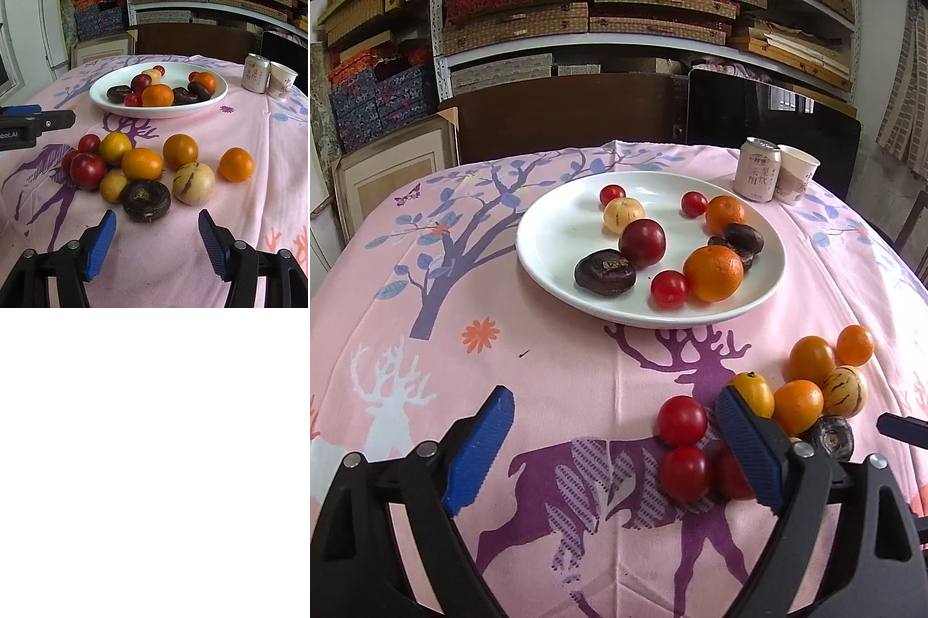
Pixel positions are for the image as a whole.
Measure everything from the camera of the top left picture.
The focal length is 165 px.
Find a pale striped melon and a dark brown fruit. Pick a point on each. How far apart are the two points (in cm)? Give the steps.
Pale striped melon: pixel (193, 182), depth ≈ 13.5 cm
Dark brown fruit: pixel (146, 200), depth ≈ 13.6 cm
Difference across the image ≈ 4.2 cm
Depth difference = 13.6 − 13.5 = 0.1 cm
Total distance = √(difference across the image² + depth difference²) = √(4.2² + 0.1²) = 4.2 cm
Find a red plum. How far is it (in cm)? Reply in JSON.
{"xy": [88, 171], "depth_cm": 14.9}
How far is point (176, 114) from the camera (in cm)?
21.1
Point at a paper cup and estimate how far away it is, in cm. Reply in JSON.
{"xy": [282, 81], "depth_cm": 24.5}
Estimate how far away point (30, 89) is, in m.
0.902
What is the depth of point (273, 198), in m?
0.145
